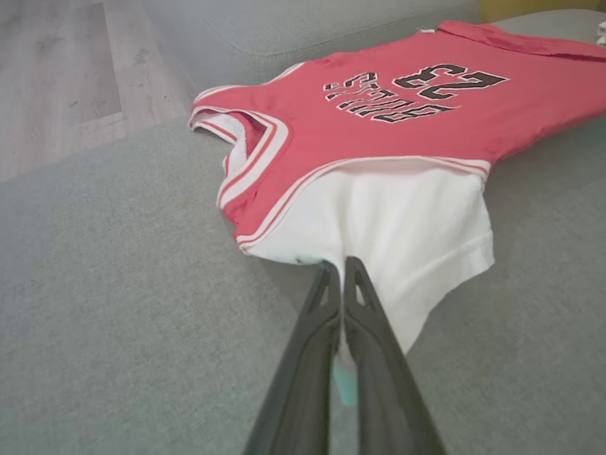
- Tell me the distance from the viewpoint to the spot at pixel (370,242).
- The spot at pixel (370,242) sits about 13.2 cm away.
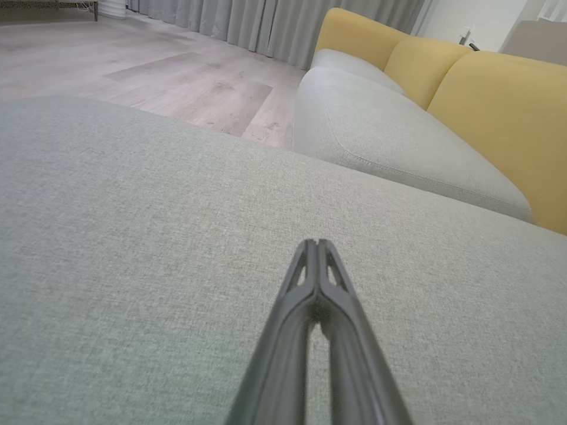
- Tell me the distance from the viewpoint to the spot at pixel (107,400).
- The spot at pixel (107,400) sits about 11.9 cm away.
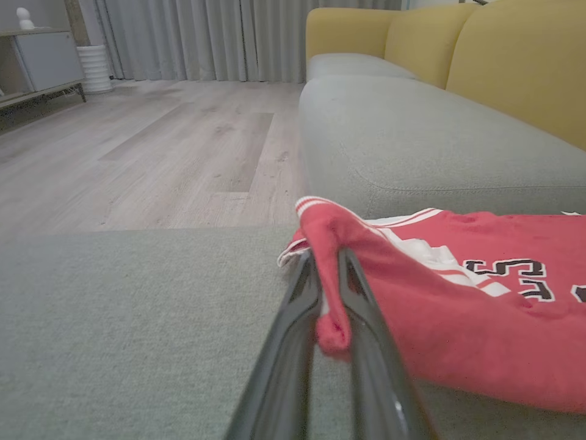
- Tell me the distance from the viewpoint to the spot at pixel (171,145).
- The spot at pixel (171,145) sits about 158.1 cm away.
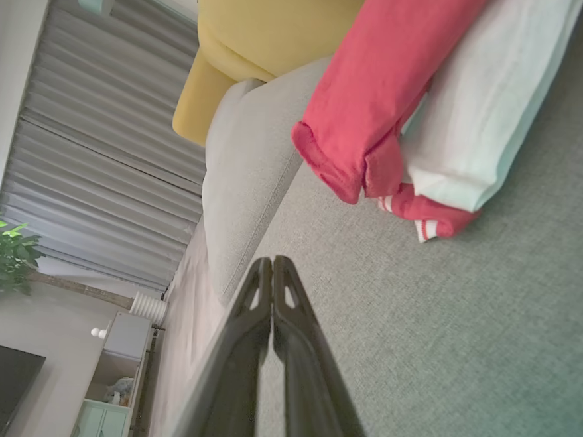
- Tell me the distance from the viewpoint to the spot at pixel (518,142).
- The spot at pixel (518,142) sits about 14.1 cm away.
